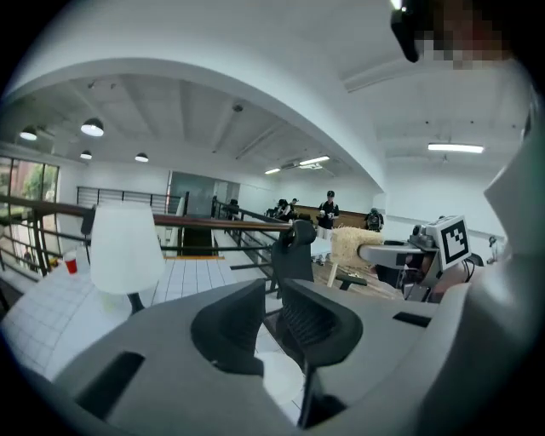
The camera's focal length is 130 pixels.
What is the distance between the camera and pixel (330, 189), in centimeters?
around 505.0 centimeters
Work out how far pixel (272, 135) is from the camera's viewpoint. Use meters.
around 3.746 meters
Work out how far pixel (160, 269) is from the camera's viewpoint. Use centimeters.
around 27.6 centimeters
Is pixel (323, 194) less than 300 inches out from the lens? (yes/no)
yes
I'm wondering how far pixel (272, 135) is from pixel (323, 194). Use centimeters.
around 316.9 centimeters
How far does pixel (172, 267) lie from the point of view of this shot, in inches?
around 23.4 inches
